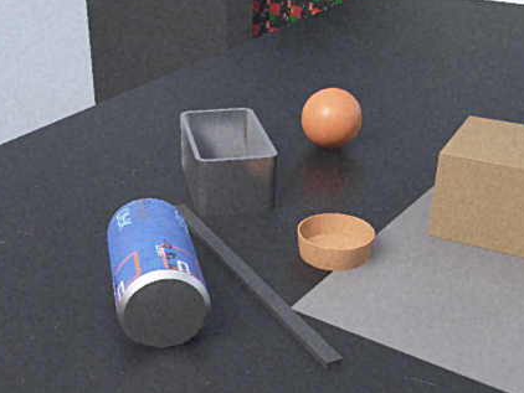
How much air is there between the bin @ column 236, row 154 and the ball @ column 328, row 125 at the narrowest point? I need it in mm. 64 mm
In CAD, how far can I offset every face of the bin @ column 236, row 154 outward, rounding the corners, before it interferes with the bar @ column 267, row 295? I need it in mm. 7 mm
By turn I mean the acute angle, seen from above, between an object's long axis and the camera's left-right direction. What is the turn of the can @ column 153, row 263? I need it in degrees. 77 deg
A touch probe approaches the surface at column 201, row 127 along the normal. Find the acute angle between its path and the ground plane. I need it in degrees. 0 deg
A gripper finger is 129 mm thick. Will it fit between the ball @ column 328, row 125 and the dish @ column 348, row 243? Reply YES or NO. YES
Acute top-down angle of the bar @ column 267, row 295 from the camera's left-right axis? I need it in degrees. 61 deg
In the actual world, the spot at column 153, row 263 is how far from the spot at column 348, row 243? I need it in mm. 220 mm
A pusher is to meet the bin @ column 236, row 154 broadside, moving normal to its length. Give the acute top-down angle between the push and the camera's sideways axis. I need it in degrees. 13 deg
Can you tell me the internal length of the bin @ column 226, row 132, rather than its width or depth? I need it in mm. 128 mm
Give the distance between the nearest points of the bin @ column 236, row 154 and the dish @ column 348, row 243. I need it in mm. 65 mm
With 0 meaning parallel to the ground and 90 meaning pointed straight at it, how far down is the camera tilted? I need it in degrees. 26 deg
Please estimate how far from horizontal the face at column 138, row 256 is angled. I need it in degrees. 25 deg
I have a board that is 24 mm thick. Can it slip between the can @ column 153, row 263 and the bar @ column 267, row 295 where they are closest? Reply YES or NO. YES
